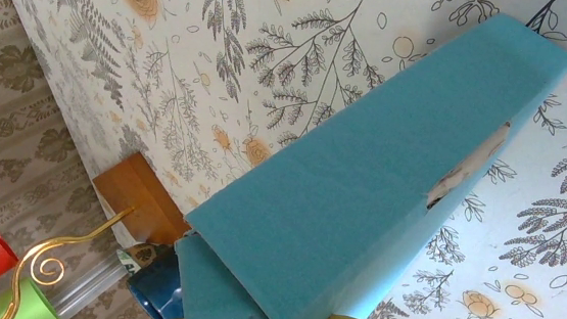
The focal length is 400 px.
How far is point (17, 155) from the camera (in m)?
0.592
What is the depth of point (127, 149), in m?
0.472
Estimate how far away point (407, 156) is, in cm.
9.4
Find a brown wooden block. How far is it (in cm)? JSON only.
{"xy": [131, 184], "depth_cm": 48.1}
